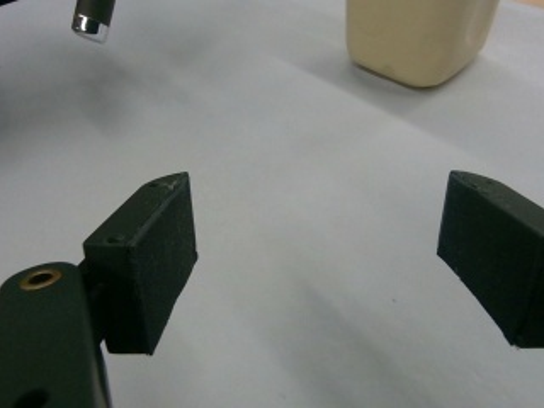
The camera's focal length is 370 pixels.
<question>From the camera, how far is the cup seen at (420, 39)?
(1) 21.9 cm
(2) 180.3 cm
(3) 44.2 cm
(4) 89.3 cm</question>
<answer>(1)</answer>
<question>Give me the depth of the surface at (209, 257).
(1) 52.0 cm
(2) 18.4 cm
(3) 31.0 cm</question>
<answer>(2)</answer>
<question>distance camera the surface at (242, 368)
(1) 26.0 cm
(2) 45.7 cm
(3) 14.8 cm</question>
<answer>(3)</answer>
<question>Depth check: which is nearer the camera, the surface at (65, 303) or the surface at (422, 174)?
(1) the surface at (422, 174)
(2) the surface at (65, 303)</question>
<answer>(2)</answer>
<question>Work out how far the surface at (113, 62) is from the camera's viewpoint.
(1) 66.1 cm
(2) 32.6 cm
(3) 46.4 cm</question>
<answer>(2)</answer>
